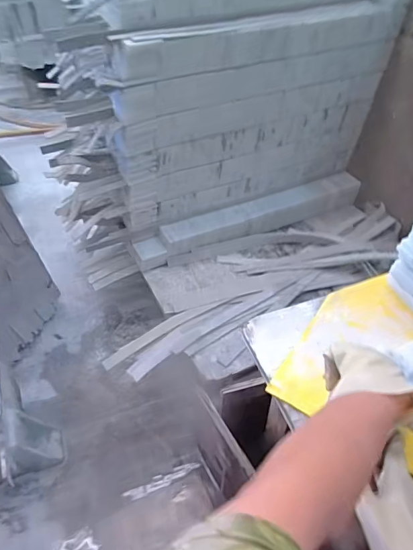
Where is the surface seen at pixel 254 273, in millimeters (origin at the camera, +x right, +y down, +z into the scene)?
(177, -4, 1534)

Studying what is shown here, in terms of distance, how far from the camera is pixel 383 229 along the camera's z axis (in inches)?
64.17

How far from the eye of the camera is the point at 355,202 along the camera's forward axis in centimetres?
181.9

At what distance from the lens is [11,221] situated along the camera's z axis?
1.495 meters

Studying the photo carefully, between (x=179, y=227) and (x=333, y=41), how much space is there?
817 mm

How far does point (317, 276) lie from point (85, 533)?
1107mm

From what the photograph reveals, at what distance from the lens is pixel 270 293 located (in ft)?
4.819

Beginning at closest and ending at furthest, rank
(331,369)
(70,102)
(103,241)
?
(331,369) < (70,102) < (103,241)

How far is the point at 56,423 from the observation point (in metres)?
1.402

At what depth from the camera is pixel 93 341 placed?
165.1 centimetres

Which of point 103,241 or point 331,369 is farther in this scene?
point 103,241

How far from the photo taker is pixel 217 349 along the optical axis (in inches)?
50.83

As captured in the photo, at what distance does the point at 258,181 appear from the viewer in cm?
164.5

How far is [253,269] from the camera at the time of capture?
61.02 inches

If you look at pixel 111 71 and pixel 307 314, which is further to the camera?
pixel 111 71

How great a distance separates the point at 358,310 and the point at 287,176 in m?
1.093

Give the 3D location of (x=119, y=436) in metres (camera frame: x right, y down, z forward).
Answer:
(-0.286, 0.532, 1.368)

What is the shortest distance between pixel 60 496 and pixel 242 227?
109.4 centimetres

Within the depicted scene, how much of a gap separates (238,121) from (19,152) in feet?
5.293

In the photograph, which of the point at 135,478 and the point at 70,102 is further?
the point at 70,102

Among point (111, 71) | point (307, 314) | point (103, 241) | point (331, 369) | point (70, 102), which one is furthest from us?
point (103, 241)

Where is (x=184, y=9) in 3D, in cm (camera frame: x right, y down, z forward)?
(-6.4, -77.5, 121.8)

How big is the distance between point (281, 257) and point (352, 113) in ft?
2.087
